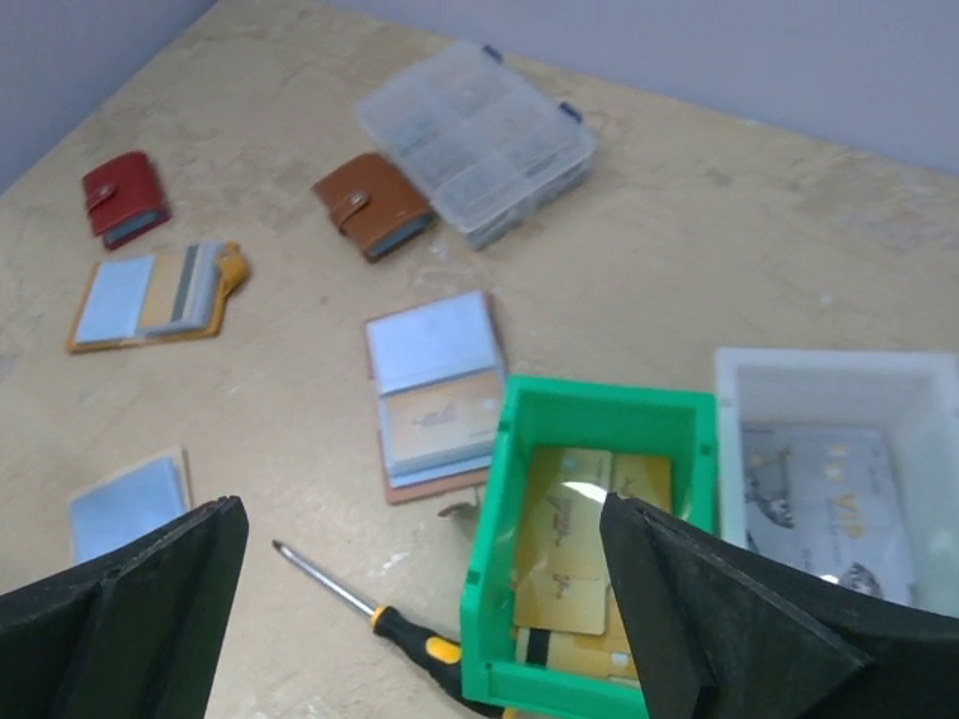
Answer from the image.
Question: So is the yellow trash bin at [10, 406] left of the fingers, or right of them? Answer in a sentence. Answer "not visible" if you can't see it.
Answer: not visible

Question: Locate a white bin with one point. Answer "not visible" if you can't see it.
Answer: [833, 366]

